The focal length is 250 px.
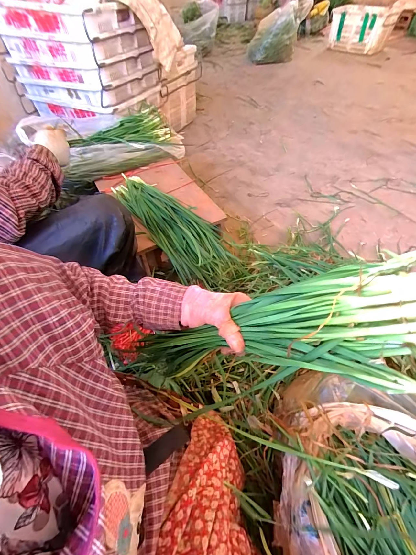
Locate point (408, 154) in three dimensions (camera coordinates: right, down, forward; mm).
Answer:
(1192, -730, 1514)

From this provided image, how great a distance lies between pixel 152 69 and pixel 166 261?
92.9cm

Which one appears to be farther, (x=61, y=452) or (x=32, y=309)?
(x=32, y=309)

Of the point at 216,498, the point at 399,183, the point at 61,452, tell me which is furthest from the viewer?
the point at 399,183

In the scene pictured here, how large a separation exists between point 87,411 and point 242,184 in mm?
1316

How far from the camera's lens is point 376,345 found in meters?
0.26

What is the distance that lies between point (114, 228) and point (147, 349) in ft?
0.94

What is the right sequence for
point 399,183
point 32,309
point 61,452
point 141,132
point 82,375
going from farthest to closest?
point 399,183 > point 141,132 > point 82,375 > point 32,309 > point 61,452

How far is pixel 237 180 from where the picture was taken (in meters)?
1.39

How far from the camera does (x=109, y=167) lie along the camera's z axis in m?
0.94

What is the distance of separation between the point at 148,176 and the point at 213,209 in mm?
309

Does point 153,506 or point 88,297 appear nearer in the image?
point 153,506

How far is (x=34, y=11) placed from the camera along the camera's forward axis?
1.00 meters

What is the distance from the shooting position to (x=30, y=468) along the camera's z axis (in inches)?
7.01

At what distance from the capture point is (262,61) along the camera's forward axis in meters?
2.04

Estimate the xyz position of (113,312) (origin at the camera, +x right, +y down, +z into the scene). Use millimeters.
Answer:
(-150, 55, 404)

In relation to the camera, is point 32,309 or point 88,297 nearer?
point 32,309

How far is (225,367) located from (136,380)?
0.747 ft

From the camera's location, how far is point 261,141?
5.260 feet

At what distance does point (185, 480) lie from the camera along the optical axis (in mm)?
372

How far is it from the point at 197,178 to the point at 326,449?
134.4 centimetres

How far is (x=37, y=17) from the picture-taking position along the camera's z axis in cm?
102.5

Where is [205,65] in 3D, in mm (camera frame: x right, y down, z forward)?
(-23, -1778, 2135)
